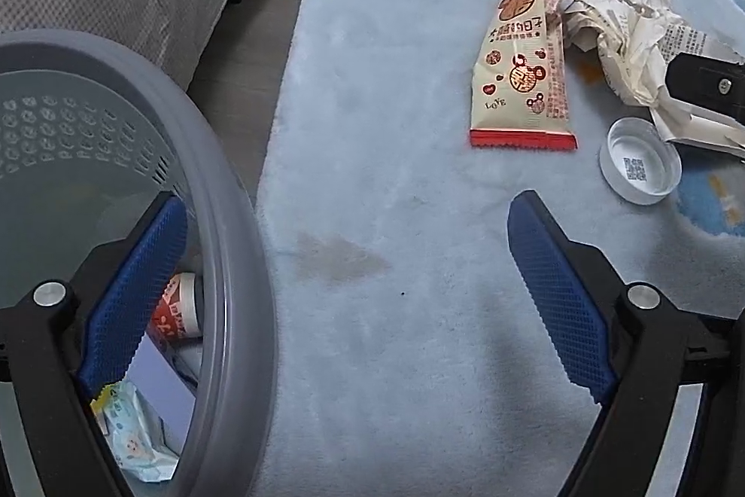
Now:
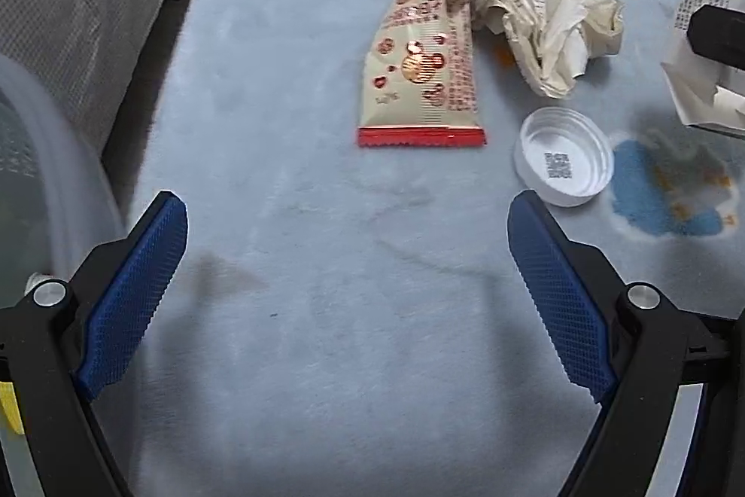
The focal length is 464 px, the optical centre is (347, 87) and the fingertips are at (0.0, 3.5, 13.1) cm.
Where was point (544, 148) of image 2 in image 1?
[624, 153]
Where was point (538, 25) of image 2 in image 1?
[624, 43]
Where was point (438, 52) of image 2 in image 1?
[539, 65]
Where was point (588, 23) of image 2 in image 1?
[664, 41]
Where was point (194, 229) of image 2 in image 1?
[323, 217]
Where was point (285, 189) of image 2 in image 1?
[405, 183]
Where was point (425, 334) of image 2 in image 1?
[526, 313]
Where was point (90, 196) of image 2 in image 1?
[226, 183]
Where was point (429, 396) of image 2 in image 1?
[530, 368]
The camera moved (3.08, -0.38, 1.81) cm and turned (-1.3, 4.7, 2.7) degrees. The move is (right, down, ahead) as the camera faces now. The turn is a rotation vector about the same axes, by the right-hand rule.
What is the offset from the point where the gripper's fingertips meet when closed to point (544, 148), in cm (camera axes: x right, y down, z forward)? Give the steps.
In image 1: (624, 153)
Lens distortion: too large to triangulate
Depth: about 17.0 cm
Right of the camera: about 7.8 cm
Down from the camera: about 2.4 cm
Offset = (right, down, depth) - fingertips = (7.8, 2.4, 17.0) - (0.0, 3.5, 13.1) = (7.8, -1.1, 3.9) cm
Between the fingers? no
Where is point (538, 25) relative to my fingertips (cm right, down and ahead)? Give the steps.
In image 1: (624, 43)
Lens distortion: too large to triangulate
Depth: about 17.5 cm
Right of the camera: about 7.7 cm
Down from the camera: about -2.5 cm
Offset = (right, down, depth) - fingertips = (7.7, -2.5, 17.5) - (0.0, 3.5, 13.1) = (7.7, -6.0, 4.4) cm
Between the fingers? no
